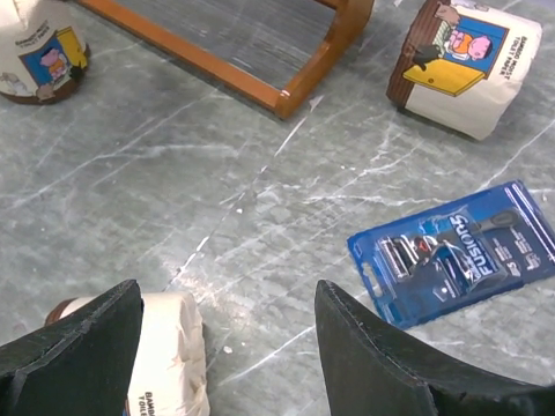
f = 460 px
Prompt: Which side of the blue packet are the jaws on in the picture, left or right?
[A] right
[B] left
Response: [B] left

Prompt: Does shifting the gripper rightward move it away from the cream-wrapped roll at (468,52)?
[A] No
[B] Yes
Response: [A] No

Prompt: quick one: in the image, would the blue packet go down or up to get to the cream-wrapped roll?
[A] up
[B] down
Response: [A] up

